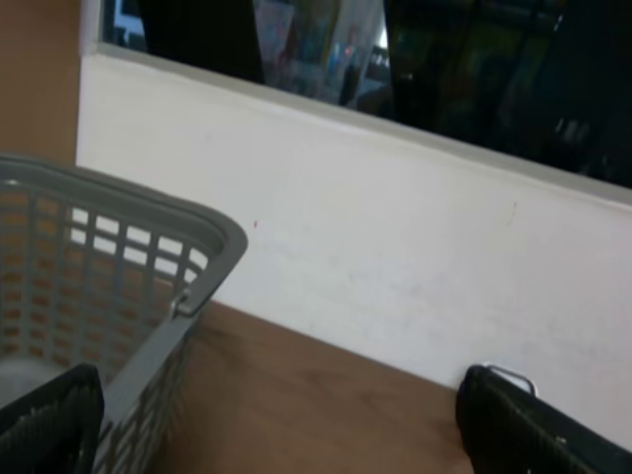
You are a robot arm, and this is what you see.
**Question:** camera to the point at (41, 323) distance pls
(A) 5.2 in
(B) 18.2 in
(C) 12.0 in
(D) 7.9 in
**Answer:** B

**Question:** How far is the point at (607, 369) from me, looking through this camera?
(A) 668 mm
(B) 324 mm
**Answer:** A

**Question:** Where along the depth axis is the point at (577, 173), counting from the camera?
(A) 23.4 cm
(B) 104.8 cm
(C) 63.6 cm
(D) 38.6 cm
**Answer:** C

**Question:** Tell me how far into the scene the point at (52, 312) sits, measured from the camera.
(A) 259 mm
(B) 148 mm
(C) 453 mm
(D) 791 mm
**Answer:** C

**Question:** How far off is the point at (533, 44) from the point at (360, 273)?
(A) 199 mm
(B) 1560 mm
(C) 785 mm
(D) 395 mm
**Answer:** D

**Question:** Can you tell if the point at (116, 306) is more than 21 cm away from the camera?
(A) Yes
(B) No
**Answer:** A

